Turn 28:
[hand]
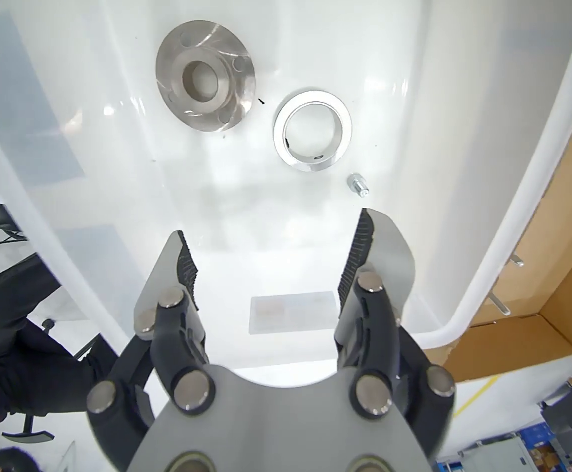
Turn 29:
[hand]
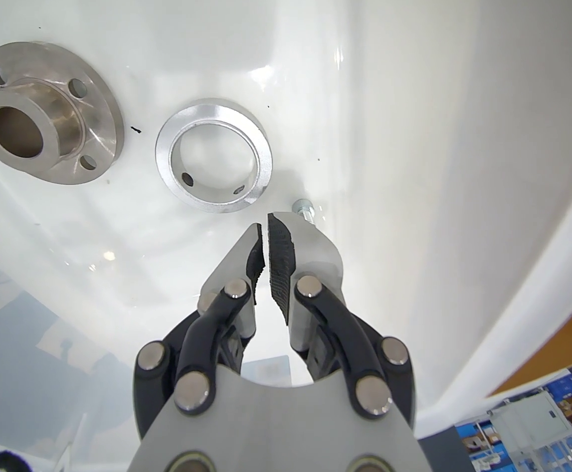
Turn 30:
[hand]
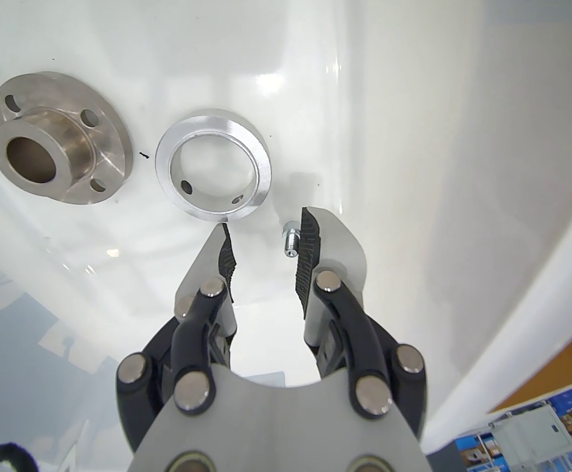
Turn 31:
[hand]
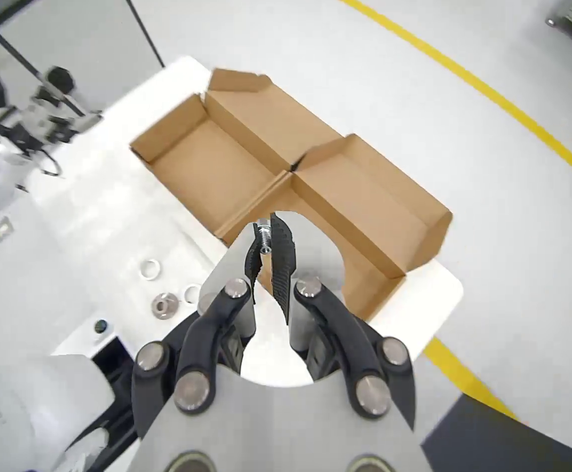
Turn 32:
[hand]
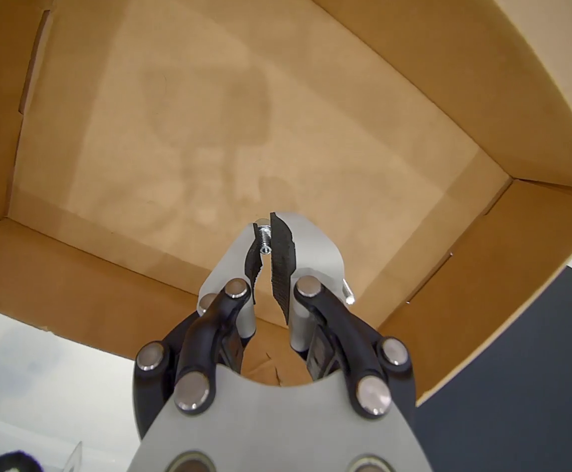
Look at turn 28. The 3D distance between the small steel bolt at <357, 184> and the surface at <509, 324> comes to 32.8 cm.
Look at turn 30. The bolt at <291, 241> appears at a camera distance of 13.7 cm.
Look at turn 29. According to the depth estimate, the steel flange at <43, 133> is 7.6 cm from the camera.
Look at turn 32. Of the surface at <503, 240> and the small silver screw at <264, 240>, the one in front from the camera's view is the small silver screw at <264, 240>.
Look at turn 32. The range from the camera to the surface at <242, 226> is 16.8 cm.
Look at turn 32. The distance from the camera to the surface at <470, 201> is 17.6 cm.
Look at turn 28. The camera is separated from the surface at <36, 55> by 12.0 cm.
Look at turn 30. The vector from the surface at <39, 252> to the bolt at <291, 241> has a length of 14.9 cm.
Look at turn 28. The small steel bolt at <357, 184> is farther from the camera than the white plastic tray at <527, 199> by 8.9 cm.
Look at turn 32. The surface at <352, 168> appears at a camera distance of 15.8 cm.
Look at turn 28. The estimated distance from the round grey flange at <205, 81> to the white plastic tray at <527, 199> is 15.6 cm.
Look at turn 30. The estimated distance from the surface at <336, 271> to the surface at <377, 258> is 8.3 cm.
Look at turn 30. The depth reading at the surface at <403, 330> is 23.5 cm.
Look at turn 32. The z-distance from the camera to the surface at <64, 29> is 10.9 cm.
